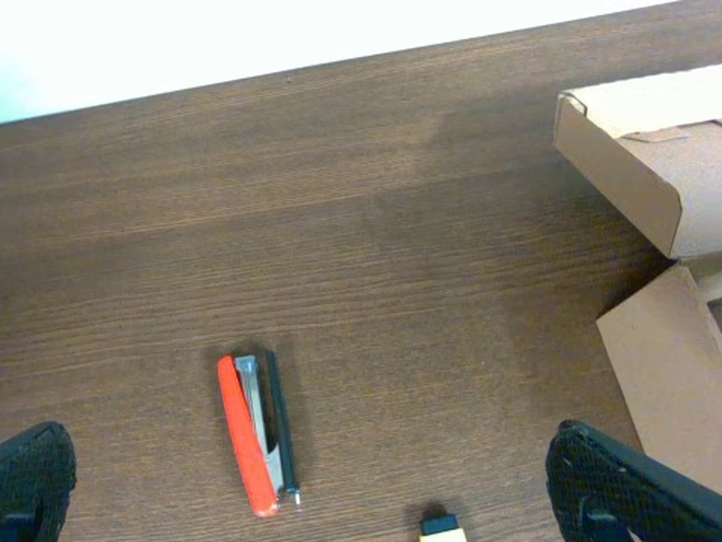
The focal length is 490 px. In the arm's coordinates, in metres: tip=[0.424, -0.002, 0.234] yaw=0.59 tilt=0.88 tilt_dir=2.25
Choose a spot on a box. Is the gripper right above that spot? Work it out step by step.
Box: at (677, 140)
Going straight down, the gripper lands at: (353, 476)
Error right in the image ≈ 0.233 m
Error up in the image ≈ 0.216 m
Image right, in the arm's axes = (cos(yaw), sin(yaw)) = (cos(0.59), sin(0.59)) = (0.831, 0.556)
Image up, in the arm's axes = (-sin(yaw), cos(yaw)) = (-0.556, 0.831)
Move = error right * image right + error up * image up = 0.233 * (0.831, 0.556) + 0.216 * (-0.556, 0.831) = (0.074, 0.309) m
Target = tip + move = (0.424, -0.002) + (0.074, 0.309) = (0.498, 0.307) m
Distance to move = sqrt(0.074^2 + 0.309^2) = 0.318 m
Lined up (within 0.02 m)? 0.318 >= 0.02, so no
